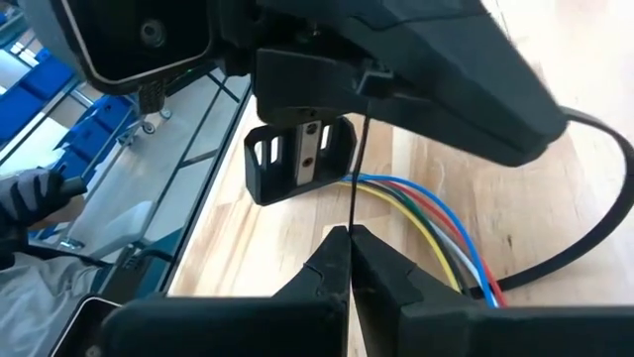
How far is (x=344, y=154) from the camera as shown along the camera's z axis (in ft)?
0.570

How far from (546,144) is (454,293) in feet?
0.111

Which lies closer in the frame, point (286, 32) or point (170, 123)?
point (286, 32)

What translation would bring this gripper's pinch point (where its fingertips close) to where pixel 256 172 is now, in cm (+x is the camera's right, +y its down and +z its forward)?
(-3.9, -2.2, 3.7)

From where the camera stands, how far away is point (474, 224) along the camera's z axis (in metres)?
0.149

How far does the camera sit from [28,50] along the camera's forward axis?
268.6 centimetres

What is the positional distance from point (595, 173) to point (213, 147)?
2.303 m

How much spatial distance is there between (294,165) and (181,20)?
0.077 metres

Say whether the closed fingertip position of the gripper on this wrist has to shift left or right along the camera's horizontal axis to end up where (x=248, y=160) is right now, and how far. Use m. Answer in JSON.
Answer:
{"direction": "left", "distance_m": 0.043}

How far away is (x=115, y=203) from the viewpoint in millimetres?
2709

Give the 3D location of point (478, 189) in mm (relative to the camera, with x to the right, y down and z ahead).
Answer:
(79, 4, 157)

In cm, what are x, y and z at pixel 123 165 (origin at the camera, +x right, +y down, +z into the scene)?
(-196.1, -15.7, 320.1)

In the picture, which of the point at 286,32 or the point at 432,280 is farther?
the point at 286,32

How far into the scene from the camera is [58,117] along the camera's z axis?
288.9cm

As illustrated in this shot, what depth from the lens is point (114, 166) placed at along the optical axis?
10.898 feet

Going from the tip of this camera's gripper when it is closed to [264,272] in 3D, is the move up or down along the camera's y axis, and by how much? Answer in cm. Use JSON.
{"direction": "down", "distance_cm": 4.0}

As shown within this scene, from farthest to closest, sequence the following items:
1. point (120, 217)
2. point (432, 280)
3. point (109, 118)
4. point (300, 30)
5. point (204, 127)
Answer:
point (109, 118) > point (204, 127) > point (120, 217) > point (300, 30) > point (432, 280)

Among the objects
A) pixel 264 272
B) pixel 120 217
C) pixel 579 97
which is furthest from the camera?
pixel 120 217

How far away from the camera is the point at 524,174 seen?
149mm

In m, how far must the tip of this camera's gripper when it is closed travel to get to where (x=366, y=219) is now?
0.078

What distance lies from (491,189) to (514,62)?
0.099m

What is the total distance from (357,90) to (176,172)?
2521 mm

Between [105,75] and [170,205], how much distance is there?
87.25 inches

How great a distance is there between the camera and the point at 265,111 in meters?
0.110

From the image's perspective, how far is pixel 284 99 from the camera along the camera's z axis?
105 mm

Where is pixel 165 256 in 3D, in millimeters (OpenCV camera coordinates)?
(-133, 65, 277)

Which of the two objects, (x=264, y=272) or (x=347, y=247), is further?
(x=264, y=272)
